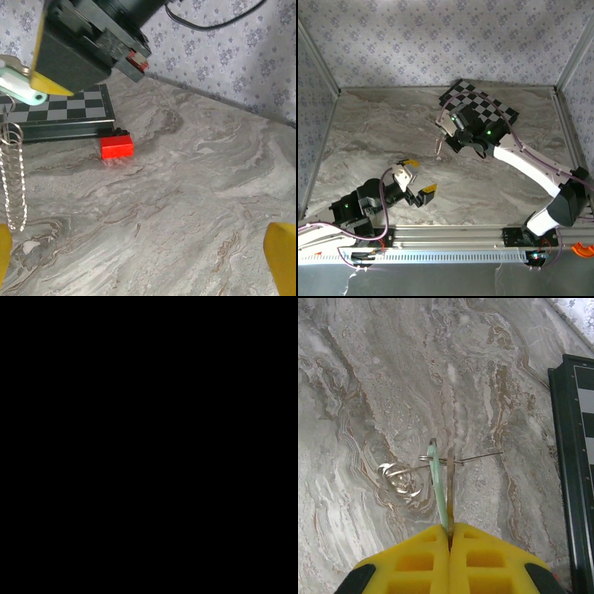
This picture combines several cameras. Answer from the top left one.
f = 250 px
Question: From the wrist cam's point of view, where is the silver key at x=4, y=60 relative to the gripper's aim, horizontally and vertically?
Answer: left: 0.101 meters, up: 0.046 meters

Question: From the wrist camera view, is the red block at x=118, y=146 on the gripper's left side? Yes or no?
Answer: yes

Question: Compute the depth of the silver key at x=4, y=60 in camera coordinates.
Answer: 0.192 meters

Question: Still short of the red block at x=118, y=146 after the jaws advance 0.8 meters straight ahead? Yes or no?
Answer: no

